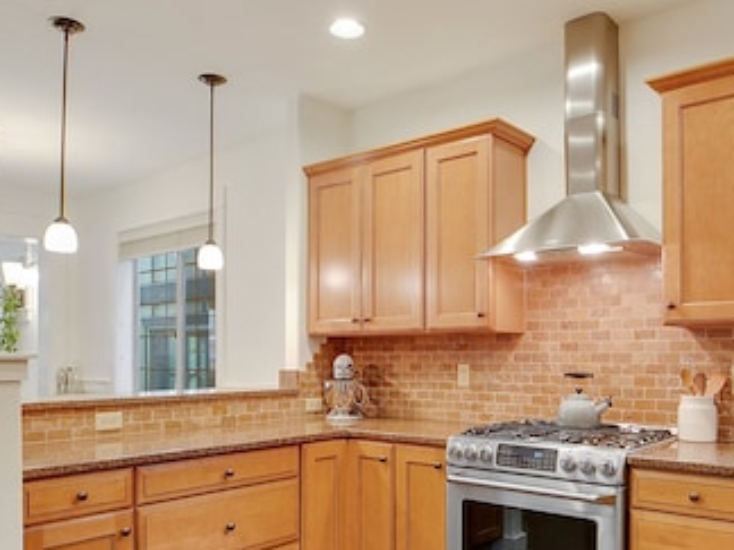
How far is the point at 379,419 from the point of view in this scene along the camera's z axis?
3745 millimetres

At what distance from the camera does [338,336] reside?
397cm

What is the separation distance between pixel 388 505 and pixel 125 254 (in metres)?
3.91

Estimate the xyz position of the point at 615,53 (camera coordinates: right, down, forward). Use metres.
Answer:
(1.13, -0.99, 3.12)

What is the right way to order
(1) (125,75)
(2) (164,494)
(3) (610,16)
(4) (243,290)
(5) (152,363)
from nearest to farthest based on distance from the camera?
(2) (164,494), (3) (610,16), (1) (125,75), (4) (243,290), (5) (152,363)

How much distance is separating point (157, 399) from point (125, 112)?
6.78 feet

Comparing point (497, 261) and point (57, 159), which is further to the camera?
point (57, 159)

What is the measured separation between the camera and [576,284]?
10.5 feet

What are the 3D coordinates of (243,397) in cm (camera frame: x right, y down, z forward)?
(-63, 64, 354)

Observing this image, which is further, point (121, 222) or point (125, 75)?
point (121, 222)

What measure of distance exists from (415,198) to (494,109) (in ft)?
2.07

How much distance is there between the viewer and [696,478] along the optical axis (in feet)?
7.05

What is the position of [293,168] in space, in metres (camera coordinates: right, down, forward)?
(-0.41, -0.59, 4.09)

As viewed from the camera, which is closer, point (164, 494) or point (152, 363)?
point (164, 494)

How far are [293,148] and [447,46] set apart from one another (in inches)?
43.8

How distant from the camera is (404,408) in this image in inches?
151

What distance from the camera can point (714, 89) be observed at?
256cm

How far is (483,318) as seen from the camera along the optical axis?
321cm

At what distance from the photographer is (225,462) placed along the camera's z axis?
2758mm

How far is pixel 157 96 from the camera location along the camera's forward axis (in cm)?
421

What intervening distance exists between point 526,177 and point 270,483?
192 cm

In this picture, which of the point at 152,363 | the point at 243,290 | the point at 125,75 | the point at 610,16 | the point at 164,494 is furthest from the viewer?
the point at 152,363

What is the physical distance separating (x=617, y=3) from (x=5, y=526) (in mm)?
3044
